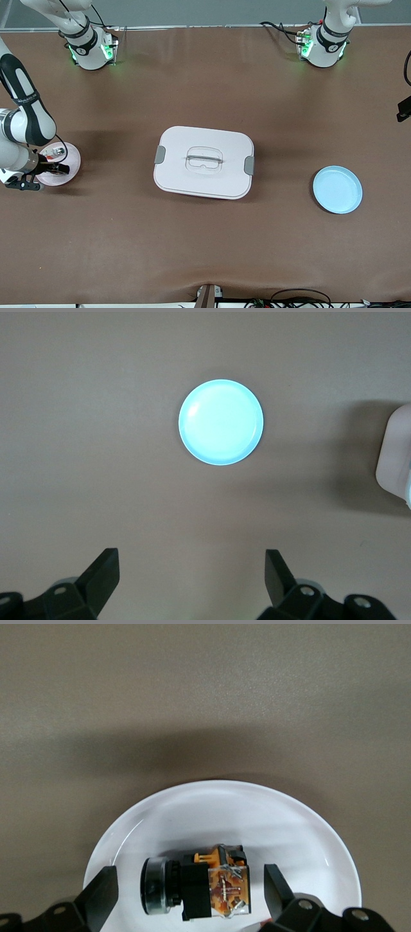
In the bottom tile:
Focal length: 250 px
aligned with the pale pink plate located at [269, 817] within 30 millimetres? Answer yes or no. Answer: No
